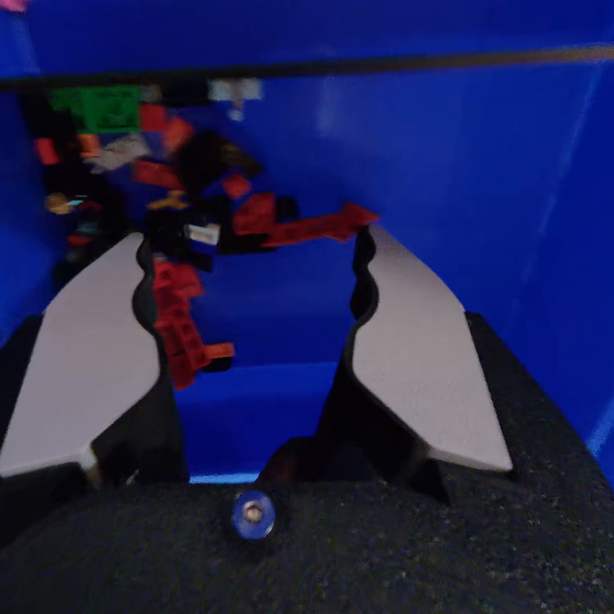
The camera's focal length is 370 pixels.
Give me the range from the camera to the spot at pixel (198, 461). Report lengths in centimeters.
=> Around 15.1cm
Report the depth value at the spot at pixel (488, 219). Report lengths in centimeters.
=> Around 15.2cm
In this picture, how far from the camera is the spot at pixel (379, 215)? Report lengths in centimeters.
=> Around 14.5cm
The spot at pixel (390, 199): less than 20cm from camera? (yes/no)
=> Yes
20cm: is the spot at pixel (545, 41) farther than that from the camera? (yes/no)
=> No
